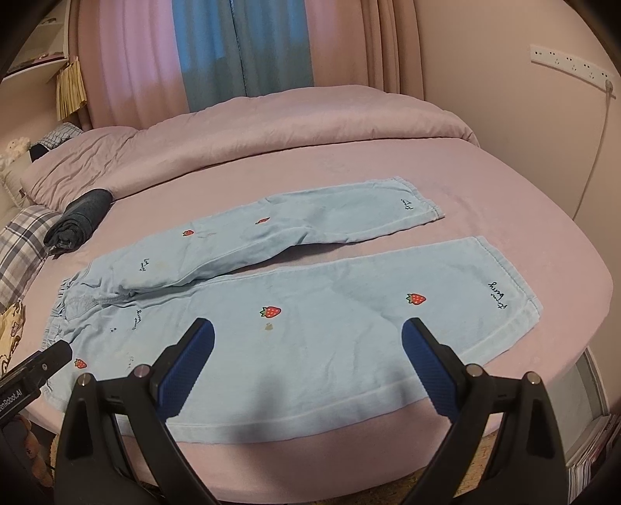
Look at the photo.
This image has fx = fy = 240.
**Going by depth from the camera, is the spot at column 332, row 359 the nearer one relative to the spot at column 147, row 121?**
yes

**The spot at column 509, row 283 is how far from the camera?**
21.7 cm, roughly.

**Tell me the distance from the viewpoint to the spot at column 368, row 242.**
I'd estimate 29.9 cm.

